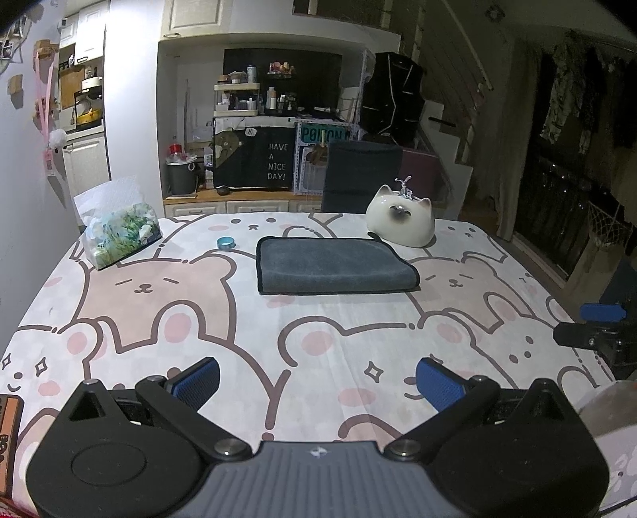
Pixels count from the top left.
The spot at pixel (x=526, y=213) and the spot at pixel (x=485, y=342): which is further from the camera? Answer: The spot at pixel (x=526, y=213)
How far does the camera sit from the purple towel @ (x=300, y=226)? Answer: Purple towel not visible
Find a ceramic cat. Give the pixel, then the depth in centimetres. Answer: (x=400, y=221), 66.6 centimetres
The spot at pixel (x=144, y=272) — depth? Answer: 51.4 centimetres
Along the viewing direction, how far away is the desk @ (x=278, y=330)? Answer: 44.2 centimetres
